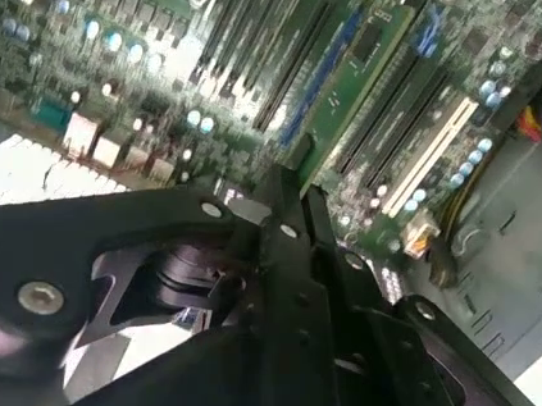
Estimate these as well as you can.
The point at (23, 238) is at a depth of 0.078m.
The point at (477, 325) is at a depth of 0.266m.
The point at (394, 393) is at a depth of 0.081m.
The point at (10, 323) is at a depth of 0.064m.
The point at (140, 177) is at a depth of 0.331m.
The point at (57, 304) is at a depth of 0.070m.
